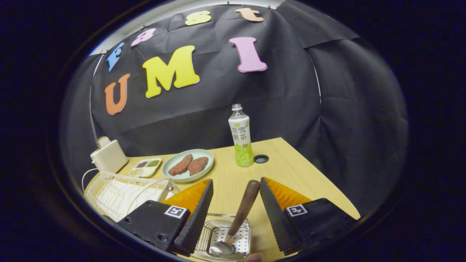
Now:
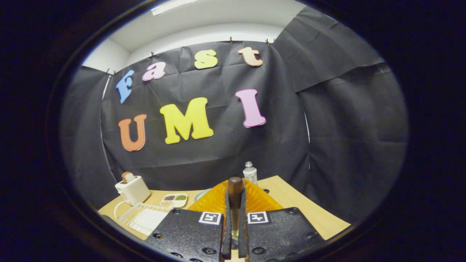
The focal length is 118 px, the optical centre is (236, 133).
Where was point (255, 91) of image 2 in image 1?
[253, 38]
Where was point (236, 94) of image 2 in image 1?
[231, 40]
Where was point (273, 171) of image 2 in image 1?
[276, 132]
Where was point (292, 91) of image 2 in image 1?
[300, 47]
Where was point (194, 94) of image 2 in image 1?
[181, 44]
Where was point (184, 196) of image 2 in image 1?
[158, 161]
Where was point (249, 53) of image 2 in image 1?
[248, 12]
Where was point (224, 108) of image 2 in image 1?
[214, 54]
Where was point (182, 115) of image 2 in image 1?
[165, 64]
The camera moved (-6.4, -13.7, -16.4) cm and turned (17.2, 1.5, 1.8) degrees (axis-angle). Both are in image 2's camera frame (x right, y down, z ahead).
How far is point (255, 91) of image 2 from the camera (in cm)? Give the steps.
Same point in image 1: (253, 38)
Lens distortion: too large to triangulate
Depth by eye: about 79.6 cm
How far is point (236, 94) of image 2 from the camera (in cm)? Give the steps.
Same point in image 1: (231, 40)
Lens distortion: too large to triangulate
Depth by eye: about 77.8 cm
